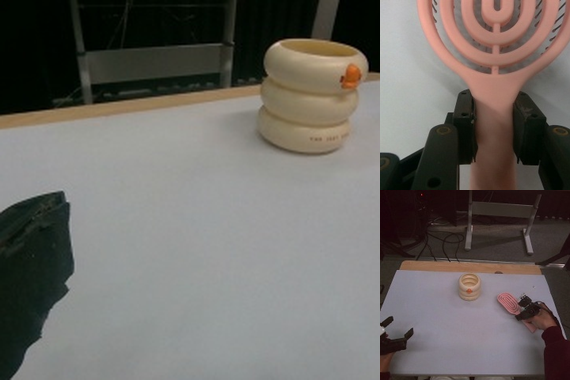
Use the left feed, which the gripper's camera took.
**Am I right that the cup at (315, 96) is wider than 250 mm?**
No.

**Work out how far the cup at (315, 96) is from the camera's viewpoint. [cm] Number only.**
33.6

